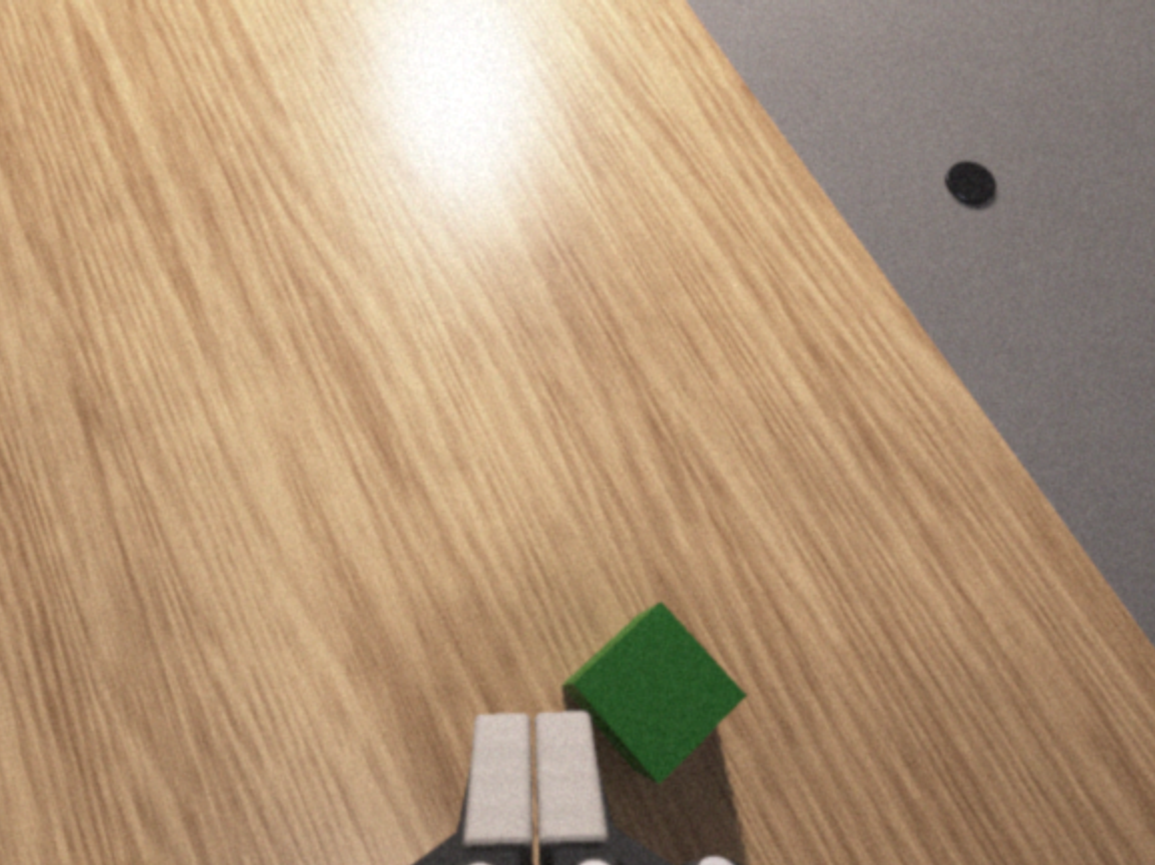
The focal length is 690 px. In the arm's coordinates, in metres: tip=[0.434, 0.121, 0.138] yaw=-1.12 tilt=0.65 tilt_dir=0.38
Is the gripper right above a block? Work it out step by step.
Block: at (653, 691)
Going straight down, the gripper lands at: (518, 732)
Offset right in the image: about 0.033 m
Offset up in the image: about 0.010 m
Image right, in the arm's axes = (cos(yaw), sin(yaw)) = (cos(-1.12), sin(-1.12)) = (0.436, -0.900)
Image up, in the arm's axes = (-sin(yaw), cos(yaw)) = (0.900, 0.436)
Move = offset right * image right + offset up * image up = 0.033 * (0.436, -0.900) + 0.010 * (0.900, 0.436) = (0.023, -0.025) m
Goal = tip + move = (0.434, 0.121) + (0.023, -0.025) = (0.457, 0.096) m
Distance to move = sqrt(0.023^2 + (-0.025)^2) = 0.034 m
Lined up (within 0.02 m)? 0.034 >= 0.02, so no
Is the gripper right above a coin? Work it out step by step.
Coin: at (969, 183)
Going straight down, the gripper lands at: (518, 732)
Offset right in the image: about 0.170 m
Offset up in the image: about 0.186 m
Image right, in the arm's axes = (cos(yaw), sin(yaw)) = (cos(-1.12), sin(-1.12)) = (0.436, -0.900)
Image up, in the arm's axes = (-sin(yaw), cos(yaw)) = (0.900, 0.436)
Move = offset right * image right + offset up * image up = 0.170 * (0.436, -0.900) + 0.186 * (0.900, 0.436) = (0.242, -0.072) m
Goal = tip + move = (0.434, 0.121) + (0.242, -0.072) = (0.676, 0.049) m
Distance to move = sqrt(0.242^2 + (-0.072)^2) = 0.252 m
Lined up (within 0.02 m)? 0.252 >= 0.02, so no
